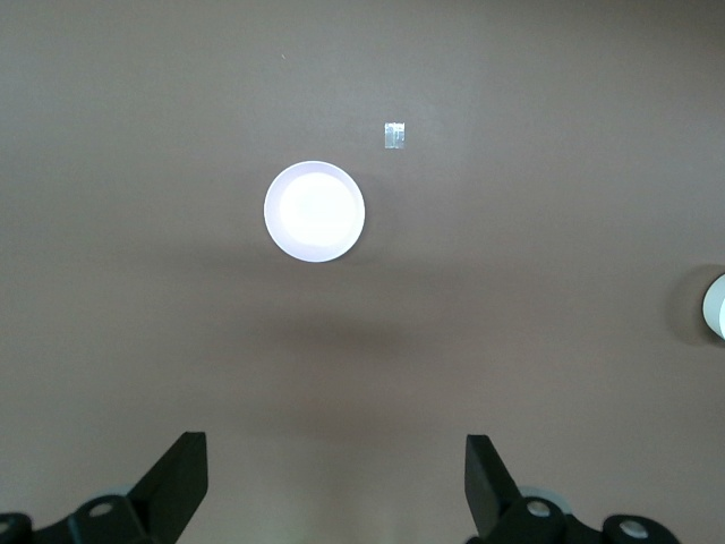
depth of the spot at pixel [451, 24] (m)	0.511
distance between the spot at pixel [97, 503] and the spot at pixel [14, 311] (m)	0.632
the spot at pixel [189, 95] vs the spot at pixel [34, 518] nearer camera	spot at pixel [189, 95]
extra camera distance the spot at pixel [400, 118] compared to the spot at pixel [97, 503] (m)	0.434
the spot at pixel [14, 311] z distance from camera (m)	0.586
